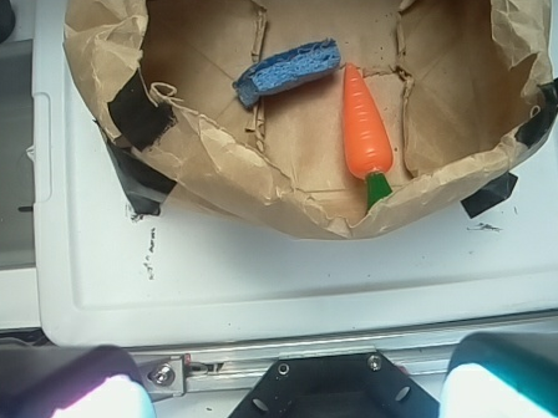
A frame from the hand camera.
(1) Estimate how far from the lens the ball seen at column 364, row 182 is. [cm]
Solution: Can't see any ball
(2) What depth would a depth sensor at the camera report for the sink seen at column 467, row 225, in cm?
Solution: Not in the image
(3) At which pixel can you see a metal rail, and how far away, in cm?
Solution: column 425, row 352, 27.8cm
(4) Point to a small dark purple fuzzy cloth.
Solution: Not in view
